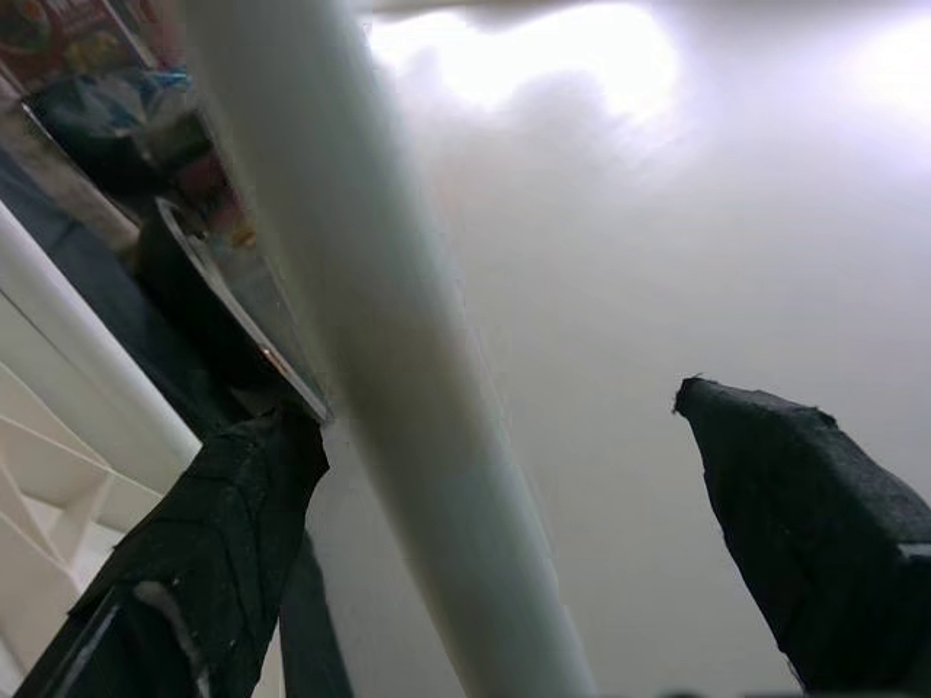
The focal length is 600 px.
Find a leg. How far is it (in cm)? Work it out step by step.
Location: (364, 333)
Edges: (327, 371), (459, 317)
Span in pixels = sqrt((459 - 327)^2 + (371 - 317)^2) = 143 px
Physical span: about 2.3 cm
Depth = focal length * physical span / span in pixels = 600 * 2.3 / 143 = 9.7 cm
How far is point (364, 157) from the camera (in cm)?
8.4
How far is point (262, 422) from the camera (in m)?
0.090
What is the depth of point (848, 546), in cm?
6.6
